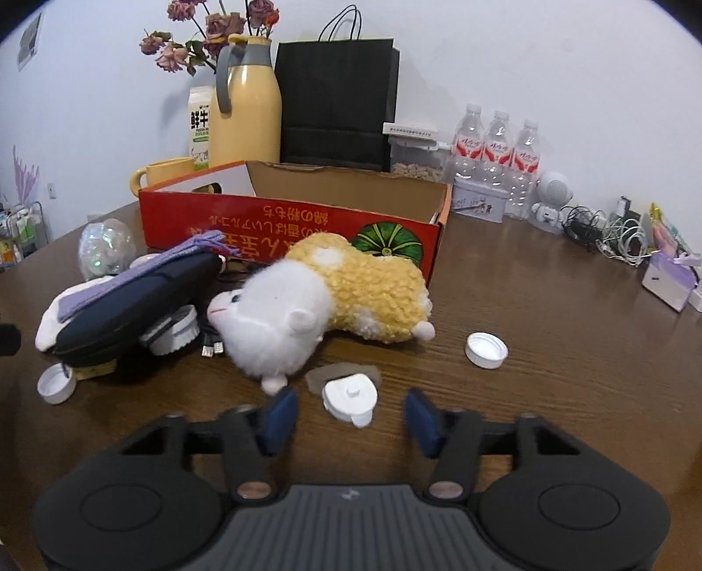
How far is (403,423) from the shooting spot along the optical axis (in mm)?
166

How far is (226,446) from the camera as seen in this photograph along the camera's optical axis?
71 millimetres

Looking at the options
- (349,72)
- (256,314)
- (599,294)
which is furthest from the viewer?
(349,72)

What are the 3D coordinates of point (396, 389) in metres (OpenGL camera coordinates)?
(0.027, -0.042, -0.188)

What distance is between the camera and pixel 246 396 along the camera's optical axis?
0.172m

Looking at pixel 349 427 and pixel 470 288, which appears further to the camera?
pixel 470 288

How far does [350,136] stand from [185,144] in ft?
1.786

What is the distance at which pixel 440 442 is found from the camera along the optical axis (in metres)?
0.087

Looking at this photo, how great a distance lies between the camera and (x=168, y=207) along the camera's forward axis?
0.291 m

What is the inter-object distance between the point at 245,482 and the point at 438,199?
1.442 ft

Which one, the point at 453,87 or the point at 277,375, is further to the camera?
the point at 453,87

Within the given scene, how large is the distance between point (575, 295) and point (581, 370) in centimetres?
16.2

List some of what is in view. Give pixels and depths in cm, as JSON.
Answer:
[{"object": "small white plug", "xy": [350, 398], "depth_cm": 16.5}, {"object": "yellow-white plush hamster", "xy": [334, 290], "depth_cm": 19.4}, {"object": "open red cardboard box", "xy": [285, 219], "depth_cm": 26.1}]

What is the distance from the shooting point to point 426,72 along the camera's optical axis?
1.790 feet

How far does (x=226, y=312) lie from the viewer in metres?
0.165

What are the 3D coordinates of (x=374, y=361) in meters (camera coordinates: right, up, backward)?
(0.015, -0.028, -0.206)

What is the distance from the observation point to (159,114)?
2.399ft

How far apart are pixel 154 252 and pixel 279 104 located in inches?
14.56
